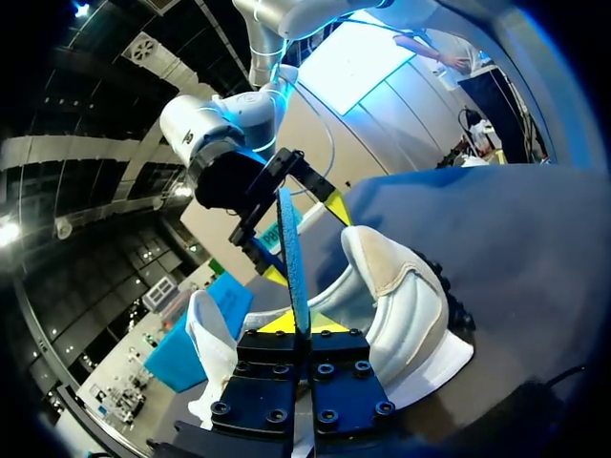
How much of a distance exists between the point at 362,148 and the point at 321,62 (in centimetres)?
97.2

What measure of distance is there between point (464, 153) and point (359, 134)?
1.323 m

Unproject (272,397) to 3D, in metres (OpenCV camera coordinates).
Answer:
(-0.010, 0.053, 0.049)

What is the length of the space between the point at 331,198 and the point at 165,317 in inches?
127.73

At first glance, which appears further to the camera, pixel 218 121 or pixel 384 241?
pixel 218 121

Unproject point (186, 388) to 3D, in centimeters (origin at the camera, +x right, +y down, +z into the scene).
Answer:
(-33.7, 44.6, 37.5)

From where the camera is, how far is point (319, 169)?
2.054 metres

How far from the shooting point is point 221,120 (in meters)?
0.233

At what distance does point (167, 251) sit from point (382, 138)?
7.881 metres

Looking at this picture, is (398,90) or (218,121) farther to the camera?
(398,90)

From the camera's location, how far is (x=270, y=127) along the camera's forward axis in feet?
1.104

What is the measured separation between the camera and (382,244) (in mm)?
101

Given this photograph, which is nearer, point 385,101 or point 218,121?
point 218,121

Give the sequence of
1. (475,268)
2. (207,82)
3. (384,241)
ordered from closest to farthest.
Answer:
(384,241)
(475,268)
(207,82)

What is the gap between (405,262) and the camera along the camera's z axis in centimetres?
9.7

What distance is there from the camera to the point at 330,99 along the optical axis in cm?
158.2

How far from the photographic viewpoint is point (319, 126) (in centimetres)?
187.6

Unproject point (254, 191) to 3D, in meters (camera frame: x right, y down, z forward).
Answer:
(-0.056, -0.048, 0.218)

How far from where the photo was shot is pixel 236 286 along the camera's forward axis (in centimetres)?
66.5

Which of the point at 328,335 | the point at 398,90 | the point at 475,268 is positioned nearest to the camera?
the point at 328,335

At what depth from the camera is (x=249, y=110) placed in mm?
292

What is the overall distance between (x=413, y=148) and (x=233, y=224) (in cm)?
236.8

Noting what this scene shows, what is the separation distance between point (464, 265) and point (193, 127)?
0.369 m
